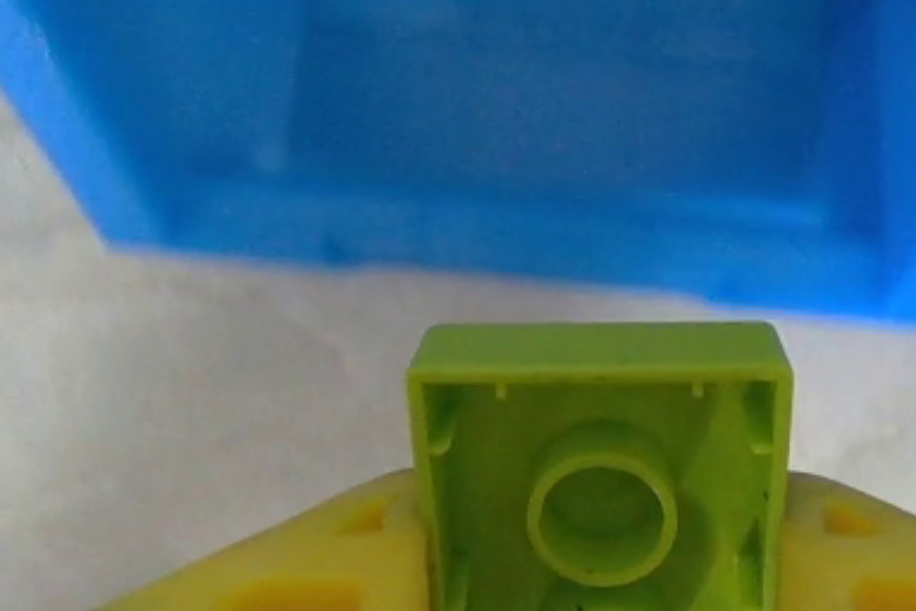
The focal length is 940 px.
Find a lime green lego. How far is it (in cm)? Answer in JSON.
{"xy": [602, 461], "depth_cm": 7.7}
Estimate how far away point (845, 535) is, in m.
0.077
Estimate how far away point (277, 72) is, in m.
0.207
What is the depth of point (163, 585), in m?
0.069
